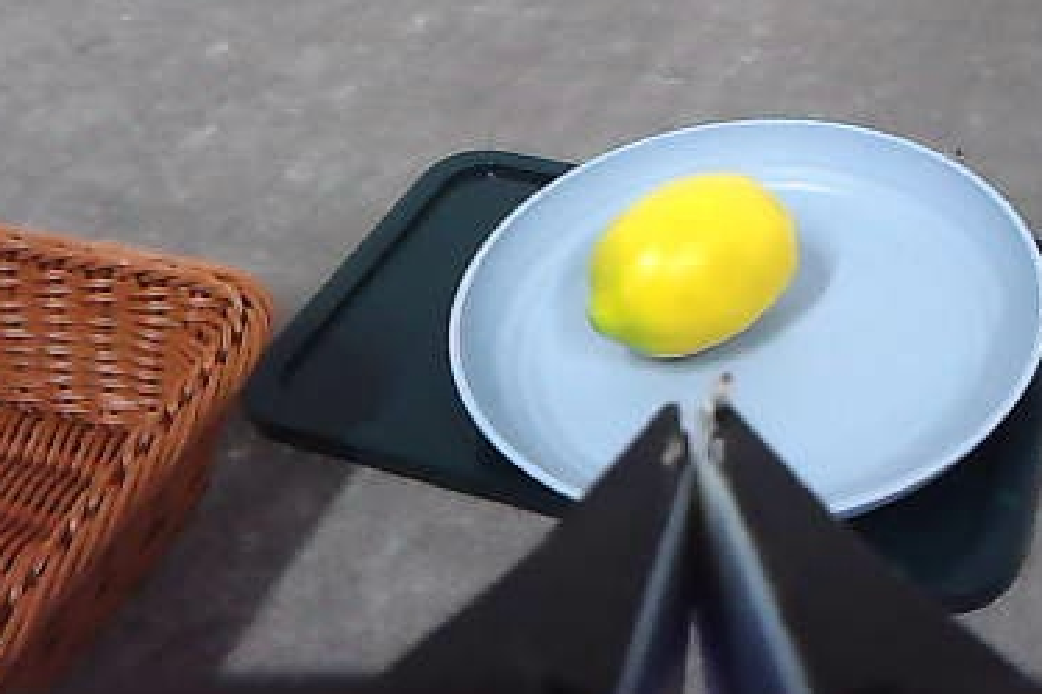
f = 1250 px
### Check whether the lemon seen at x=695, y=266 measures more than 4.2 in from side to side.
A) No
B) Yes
A

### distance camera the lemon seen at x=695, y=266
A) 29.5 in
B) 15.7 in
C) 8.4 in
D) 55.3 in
B

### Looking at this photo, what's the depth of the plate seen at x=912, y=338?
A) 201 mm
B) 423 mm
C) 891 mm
B

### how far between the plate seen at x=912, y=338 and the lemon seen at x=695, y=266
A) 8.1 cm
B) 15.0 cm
A

